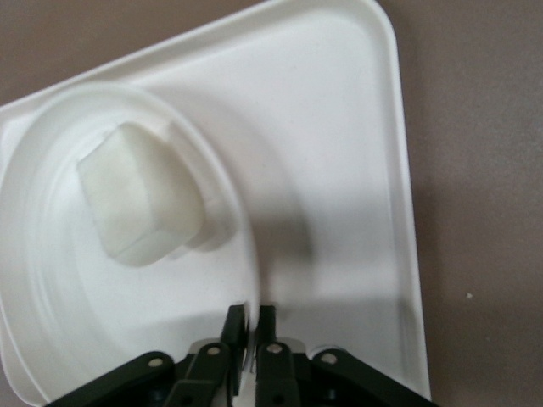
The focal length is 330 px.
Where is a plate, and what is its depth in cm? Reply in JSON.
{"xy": [52, 280], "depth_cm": 22.7}
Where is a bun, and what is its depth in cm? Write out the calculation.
Pixel: (139, 204)
Opposite edges: (104, 140), (171, 251)
Size in pixels = √((171 − 104)² + (251 − 140)²) = 130 px
Actual size ≈ 6.4 cm
Distance = focal length × actual size ÷ size in pixels = 330 × 6.4 ÷ 130 = 16.2 cm
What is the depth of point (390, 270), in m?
0.139
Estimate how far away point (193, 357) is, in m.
0.123
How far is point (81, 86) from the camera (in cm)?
18.0
